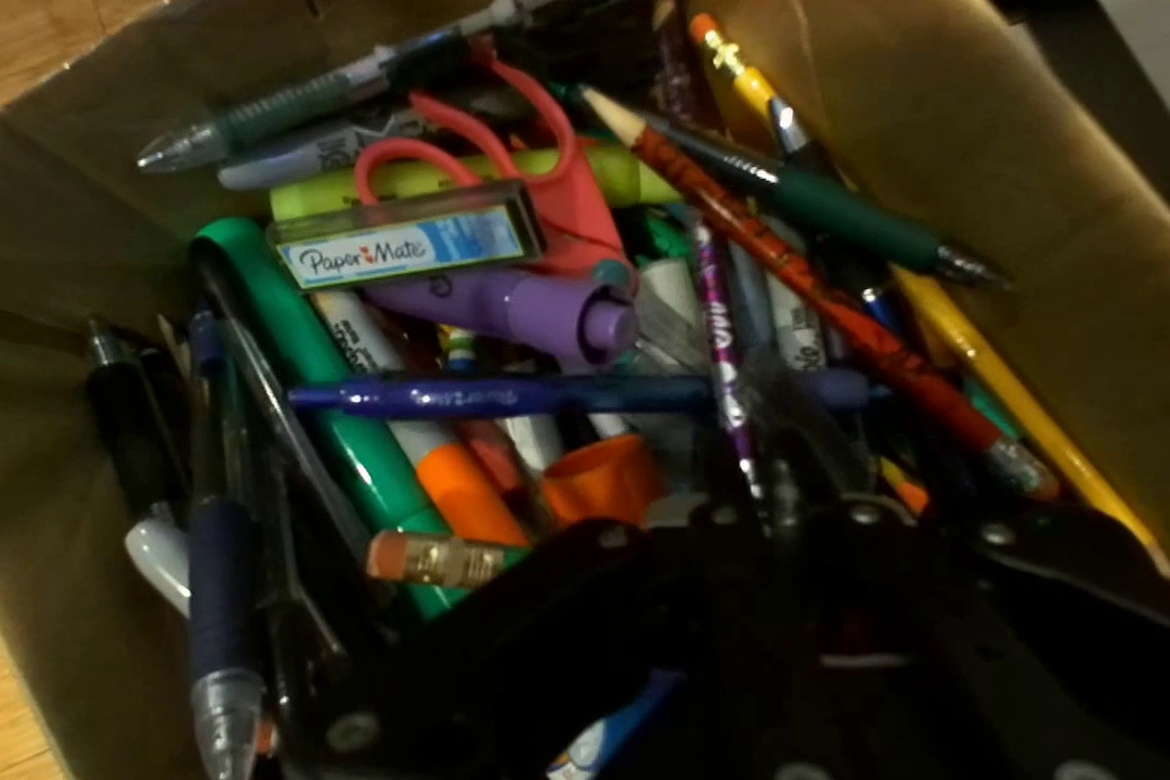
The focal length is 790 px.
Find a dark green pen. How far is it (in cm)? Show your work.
Position in the image: (795, 191)
Opposite edges: (683, 151), (1005, 276)
Size in the image = √((1005 − 683)² + (276 − 151)²) = 345 px
Actual size ≈ 7.7 cm
Depth = focal length × actual size / size in the image = 790 × 7.7 / 345 = 17.6 cm
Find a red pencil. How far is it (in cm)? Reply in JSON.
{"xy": [906, 372], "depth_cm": 18.0}
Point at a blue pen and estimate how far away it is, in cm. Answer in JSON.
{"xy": [226, 680], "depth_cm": 12.6}
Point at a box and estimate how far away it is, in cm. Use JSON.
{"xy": [49, 234], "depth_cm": 17.0}
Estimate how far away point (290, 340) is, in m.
0.19
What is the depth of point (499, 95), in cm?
20.4
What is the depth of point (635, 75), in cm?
21.1
